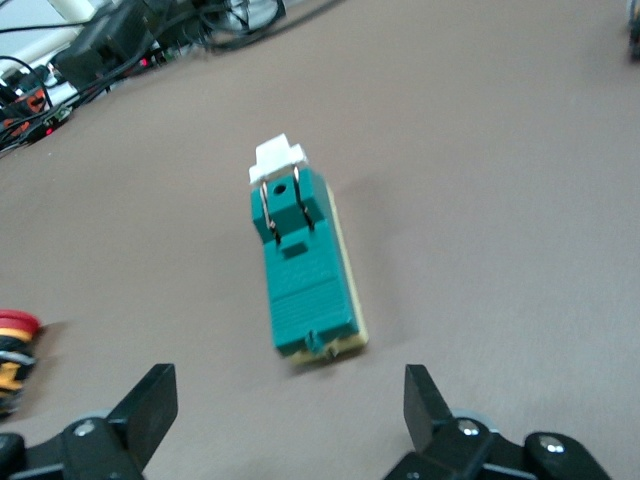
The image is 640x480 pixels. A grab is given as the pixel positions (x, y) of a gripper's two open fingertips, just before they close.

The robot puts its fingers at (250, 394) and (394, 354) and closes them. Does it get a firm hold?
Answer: No

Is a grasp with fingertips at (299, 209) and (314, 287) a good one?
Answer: No

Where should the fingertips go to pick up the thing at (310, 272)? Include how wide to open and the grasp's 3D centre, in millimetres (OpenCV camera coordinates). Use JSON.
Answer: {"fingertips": [[258, 267], [356, 229]], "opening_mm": 66, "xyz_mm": [-10, 3, 239]}

